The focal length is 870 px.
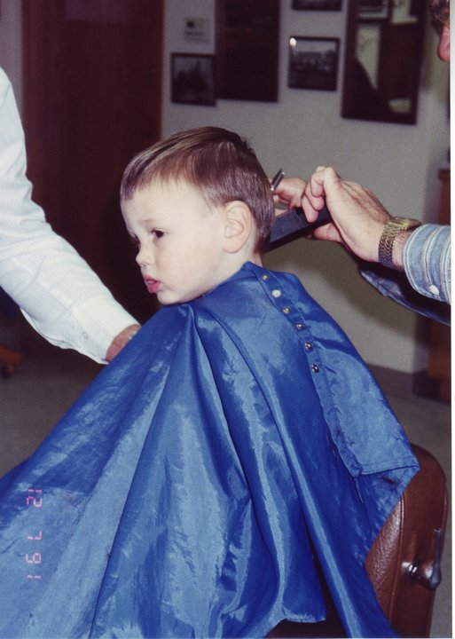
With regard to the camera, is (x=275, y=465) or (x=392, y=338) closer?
(x=275, y=465)

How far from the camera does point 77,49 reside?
15.1 ft

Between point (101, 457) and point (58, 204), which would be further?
point (58, 204)

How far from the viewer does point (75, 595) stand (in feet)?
3.85

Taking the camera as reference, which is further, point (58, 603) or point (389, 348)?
point (389, 348)

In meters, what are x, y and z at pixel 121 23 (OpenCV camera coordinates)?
(-0.58, -1.61, 4.74)

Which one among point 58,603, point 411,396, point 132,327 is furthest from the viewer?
point 411,396

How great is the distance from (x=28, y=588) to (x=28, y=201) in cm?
75

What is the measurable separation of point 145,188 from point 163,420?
337 millimetres

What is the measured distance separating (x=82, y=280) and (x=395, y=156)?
9.46ft

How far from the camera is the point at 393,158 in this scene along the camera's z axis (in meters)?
4.16

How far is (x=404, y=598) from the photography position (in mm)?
1335

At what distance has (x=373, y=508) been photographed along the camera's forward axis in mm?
1270

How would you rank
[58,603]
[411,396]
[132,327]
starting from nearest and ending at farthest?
[58,603] < [132,327] < [411,396]

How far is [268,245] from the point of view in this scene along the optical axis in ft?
4.57

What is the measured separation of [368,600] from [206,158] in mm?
664

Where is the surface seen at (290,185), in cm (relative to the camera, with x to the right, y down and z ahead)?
(10, -22, 145)

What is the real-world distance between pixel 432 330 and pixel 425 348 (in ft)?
0.59

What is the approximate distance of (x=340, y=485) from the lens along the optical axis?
123 cm

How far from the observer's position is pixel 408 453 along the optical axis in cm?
125

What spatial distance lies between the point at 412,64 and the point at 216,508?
10.9ft

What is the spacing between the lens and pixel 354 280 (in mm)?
4367

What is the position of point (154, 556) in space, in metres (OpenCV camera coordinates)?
(-0.10, 0.31, 1.15)
